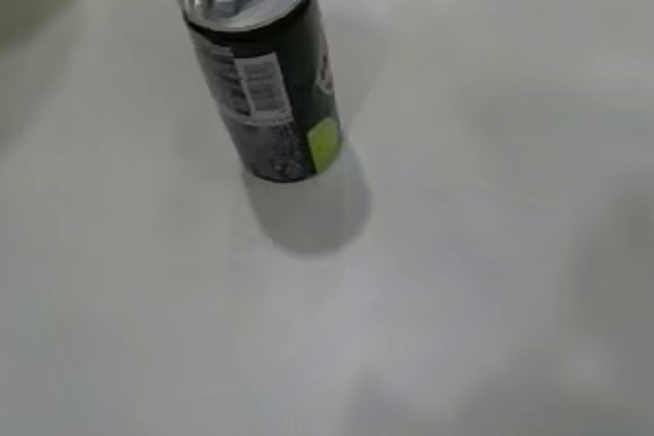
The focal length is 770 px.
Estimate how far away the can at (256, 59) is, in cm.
30.8
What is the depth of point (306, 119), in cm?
33.1
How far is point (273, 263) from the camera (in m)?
0.35
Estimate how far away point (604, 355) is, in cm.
32.1
